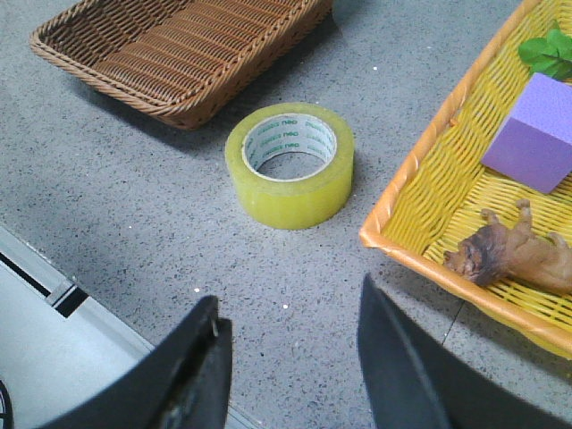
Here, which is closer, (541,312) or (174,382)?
(174,382)

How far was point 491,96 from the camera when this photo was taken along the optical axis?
1.320 ft

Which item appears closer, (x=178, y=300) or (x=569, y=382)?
(x=569, y=382)

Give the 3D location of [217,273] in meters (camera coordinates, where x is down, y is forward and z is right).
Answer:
(0.057, 0.361, -0.054)

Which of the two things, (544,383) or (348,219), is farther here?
(348,219)

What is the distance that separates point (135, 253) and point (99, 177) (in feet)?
0.35

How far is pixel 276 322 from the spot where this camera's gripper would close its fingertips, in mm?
223

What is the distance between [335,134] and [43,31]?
348mm

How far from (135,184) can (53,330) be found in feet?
3.34

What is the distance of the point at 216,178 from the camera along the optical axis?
0.43m

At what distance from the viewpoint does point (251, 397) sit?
11.86 inches

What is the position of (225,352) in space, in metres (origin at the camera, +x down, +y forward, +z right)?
(0.036, 0.108, -0.014)

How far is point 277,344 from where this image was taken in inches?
12.64

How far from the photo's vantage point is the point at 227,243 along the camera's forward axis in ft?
1.24

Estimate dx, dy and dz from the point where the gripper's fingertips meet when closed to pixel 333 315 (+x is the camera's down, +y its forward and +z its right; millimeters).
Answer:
(52, 214, 35)

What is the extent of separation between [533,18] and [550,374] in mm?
324

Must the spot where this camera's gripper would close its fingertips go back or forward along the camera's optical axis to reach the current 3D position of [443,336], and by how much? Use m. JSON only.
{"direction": "forward", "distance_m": 0.198}

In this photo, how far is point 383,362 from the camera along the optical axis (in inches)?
3.54

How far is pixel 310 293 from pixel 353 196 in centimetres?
10.4

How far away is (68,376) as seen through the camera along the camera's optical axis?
1156 millimetres

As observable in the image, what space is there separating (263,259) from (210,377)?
0.27 meters

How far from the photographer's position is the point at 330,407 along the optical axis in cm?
29.3

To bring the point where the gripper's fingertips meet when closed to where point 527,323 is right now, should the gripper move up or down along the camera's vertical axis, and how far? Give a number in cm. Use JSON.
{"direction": "down", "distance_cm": 3.4}

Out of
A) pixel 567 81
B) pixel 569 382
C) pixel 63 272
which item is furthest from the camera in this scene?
pixel 567 81

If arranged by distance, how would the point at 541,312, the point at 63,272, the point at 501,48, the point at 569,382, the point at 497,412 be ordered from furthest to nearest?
the point at 501,48 > the point at 63,272 > the point at 541,312 > the point at 569,382 > the point at 497,412

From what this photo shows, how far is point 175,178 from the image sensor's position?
43.0 cm

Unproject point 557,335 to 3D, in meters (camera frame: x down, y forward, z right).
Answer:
(0.071, 0.240, 0.148)
